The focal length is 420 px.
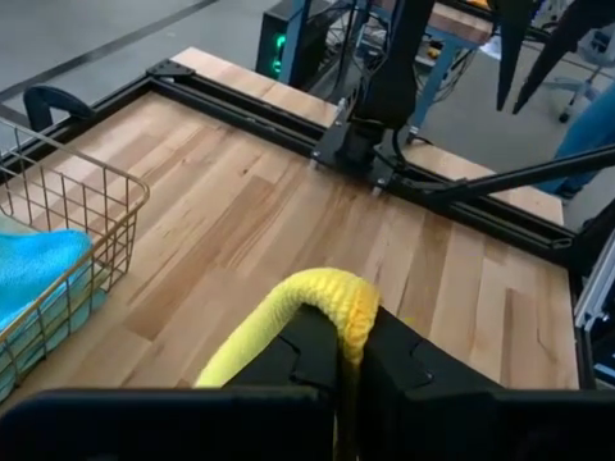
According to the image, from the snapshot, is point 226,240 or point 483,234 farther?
point 483,234

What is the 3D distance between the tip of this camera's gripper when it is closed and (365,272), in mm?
421

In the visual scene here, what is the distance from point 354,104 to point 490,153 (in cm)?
198.0

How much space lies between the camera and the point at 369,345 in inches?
2.90

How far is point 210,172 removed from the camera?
1.939 feet

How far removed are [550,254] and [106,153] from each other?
0.653m

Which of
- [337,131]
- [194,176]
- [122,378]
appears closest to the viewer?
[122,378]

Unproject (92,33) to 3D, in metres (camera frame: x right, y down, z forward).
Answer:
(-1.273, -1.166, 2.440)

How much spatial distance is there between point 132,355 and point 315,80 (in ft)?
6.620

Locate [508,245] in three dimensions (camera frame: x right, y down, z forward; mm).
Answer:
(300, 22, 621)

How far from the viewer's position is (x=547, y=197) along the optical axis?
726 mm

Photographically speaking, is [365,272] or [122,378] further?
[365,272]

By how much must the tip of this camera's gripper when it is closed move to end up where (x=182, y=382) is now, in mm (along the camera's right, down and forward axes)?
(-126, 122, 275)

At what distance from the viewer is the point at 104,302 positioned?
0.422 m

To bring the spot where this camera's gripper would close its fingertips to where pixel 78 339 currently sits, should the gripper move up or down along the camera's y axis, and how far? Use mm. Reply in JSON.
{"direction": "down", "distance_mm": 84}

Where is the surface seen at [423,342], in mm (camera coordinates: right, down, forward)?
(20, 20, 73)

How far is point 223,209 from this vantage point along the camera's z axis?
0.547 m

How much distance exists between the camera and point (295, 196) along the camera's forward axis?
1.952 ft

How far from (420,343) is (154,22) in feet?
10.276

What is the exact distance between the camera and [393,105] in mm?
557

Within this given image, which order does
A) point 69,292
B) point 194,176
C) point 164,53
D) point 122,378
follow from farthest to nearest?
point 164,53
point 194,176
point 122,378
point 69,292

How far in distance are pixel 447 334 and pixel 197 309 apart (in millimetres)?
288

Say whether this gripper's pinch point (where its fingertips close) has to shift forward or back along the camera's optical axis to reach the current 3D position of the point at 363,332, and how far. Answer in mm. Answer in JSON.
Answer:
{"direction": "back", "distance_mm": 31}

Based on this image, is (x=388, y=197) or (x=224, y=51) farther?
(x=224, y=51)

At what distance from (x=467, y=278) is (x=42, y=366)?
1.613ft

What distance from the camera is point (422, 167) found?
675mm

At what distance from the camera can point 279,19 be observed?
1799 mm
